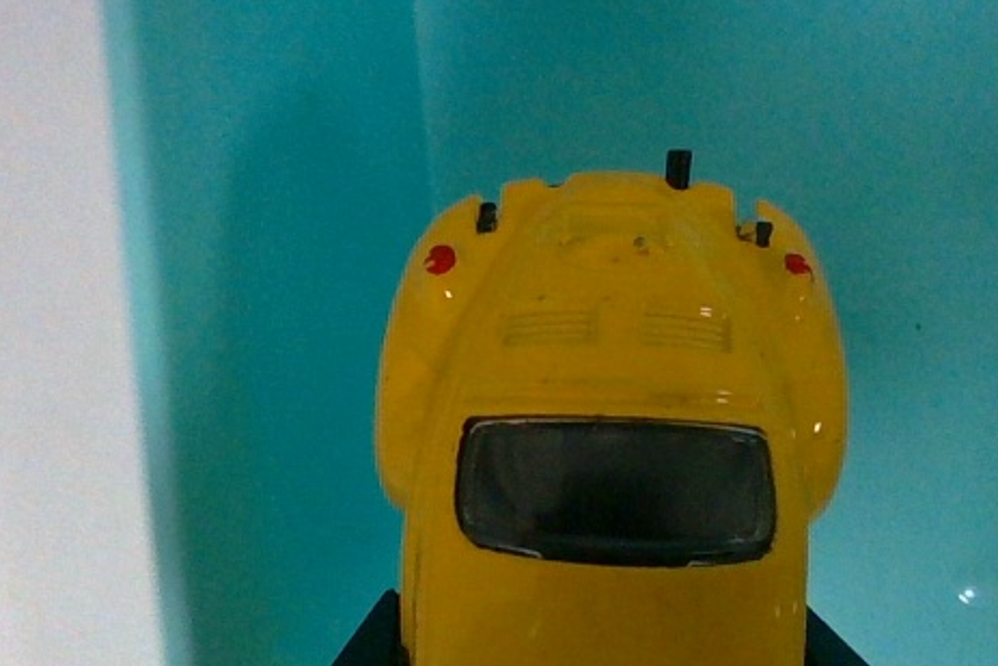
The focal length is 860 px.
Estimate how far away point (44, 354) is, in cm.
24.2
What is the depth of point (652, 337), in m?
0.074
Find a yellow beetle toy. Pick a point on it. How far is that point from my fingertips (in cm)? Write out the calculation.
Where the fingertips would meet: at (568, 599), depth ≈ 10.2 cm
Yellow beetle toy: at (604, 535), depth ≈ 7.2 cm
Ahead = object depth - fingertip depth = 7.2 - 10.2 = -3.0 cm
Right of the fingertips ≈ 0.0 cm
Down from the fingertips ≈ -1.2 cm
Total distance = sqrt(ahead^2 + right^2 + down^2) = sqrt((-3.0)^2 + 0.0^2 + (-1.2)^2) = 3.2 cm
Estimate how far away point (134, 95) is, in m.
0.107
